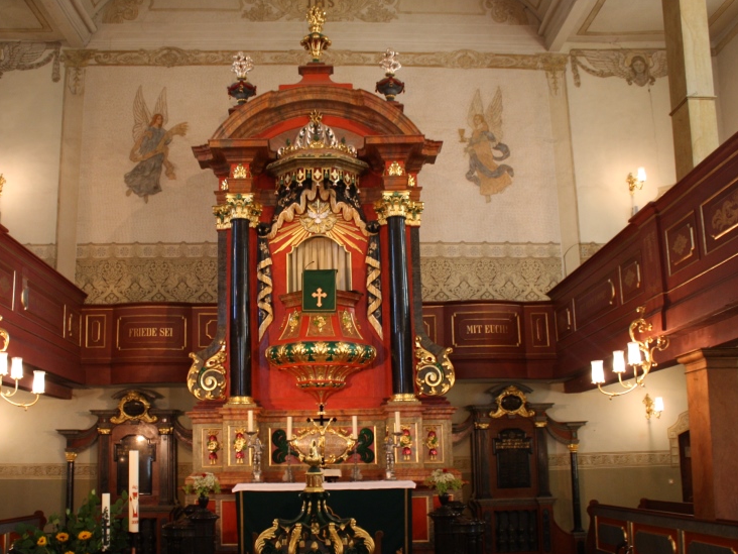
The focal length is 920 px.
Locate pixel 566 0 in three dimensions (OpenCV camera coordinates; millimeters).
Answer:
(3374, -4736, 15891)

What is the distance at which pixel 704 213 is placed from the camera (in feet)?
31.7

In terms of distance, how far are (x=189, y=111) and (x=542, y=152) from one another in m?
6.43

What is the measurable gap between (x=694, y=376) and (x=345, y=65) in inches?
364

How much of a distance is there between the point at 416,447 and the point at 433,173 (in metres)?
5.99

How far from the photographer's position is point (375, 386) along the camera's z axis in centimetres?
1291

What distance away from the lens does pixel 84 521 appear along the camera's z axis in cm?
520

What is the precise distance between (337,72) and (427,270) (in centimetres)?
410

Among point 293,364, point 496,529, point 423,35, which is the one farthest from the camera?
point 423,35

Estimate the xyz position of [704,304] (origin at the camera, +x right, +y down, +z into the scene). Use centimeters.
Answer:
(345, 28, 960)

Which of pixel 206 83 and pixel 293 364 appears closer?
pixel 293 364

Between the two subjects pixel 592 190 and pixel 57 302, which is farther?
pixel 592 190

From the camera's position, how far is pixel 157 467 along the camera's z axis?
14.4m

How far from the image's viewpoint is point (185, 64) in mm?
16613

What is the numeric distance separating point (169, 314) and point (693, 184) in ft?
27.0

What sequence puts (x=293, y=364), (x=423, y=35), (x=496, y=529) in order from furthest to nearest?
(x=423, y=35) > (x=496, y=529) > (x=293, y=364)

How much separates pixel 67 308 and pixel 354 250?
4.62m

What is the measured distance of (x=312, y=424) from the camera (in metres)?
12.4

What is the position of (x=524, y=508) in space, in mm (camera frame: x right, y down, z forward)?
(2469, 3666, 14652)

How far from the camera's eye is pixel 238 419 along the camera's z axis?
39.7ft

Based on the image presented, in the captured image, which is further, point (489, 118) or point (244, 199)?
point (489, 118)

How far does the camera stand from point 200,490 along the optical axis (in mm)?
11047

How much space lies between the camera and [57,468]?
14698 mm
